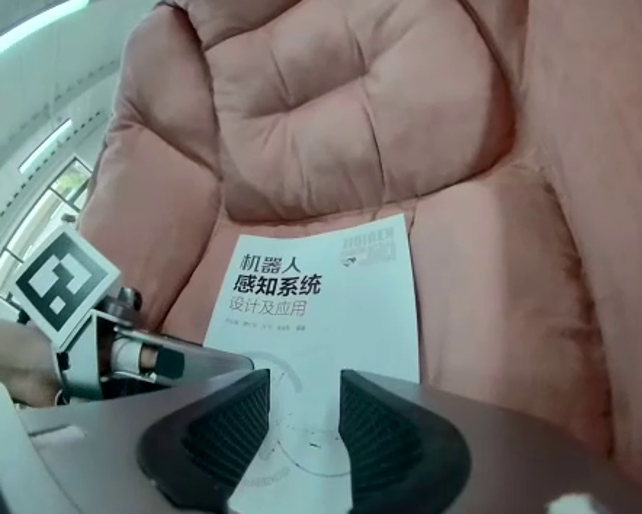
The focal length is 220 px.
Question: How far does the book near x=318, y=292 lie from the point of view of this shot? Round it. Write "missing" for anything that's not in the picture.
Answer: 7 inches

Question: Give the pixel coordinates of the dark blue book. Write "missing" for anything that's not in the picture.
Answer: missing

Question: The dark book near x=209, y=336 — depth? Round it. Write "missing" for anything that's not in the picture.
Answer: missing

